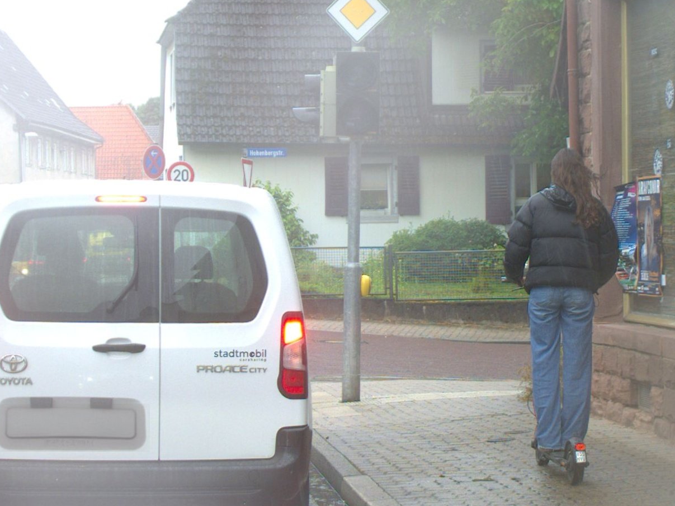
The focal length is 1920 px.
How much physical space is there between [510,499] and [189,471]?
7.65 ft

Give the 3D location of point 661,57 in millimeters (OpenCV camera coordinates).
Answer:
(2333, -1400, 13895)

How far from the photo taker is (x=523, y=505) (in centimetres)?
1011

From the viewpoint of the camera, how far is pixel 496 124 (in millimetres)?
41784

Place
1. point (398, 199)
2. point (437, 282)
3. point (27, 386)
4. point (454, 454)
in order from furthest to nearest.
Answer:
1. point (398, 199)
2. point (437, 282)
3. point (454, 454)
4. point (27, 386)

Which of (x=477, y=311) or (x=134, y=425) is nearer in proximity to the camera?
(x=134, y=425)

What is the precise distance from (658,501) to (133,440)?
9.72ft

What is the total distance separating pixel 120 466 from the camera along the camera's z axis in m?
8.74

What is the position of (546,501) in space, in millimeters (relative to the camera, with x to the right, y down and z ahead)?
(1112, 1313, 10241)

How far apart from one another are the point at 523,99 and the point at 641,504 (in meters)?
30.1

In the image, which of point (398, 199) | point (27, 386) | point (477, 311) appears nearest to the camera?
point (27, 386)

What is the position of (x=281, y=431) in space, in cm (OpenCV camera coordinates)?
(-26, 82, 888)

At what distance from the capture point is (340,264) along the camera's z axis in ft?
117

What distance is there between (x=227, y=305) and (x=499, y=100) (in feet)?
104

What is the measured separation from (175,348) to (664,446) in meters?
4.78

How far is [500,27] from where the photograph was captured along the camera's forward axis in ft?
137

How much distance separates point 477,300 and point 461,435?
17.5 metres

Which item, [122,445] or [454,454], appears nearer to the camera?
[122,445]

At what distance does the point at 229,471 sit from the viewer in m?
8.80

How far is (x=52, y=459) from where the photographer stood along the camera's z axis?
28.6 ft

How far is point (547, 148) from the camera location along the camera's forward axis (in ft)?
129

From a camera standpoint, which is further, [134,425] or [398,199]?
[398,199]

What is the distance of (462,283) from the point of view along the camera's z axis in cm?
3780
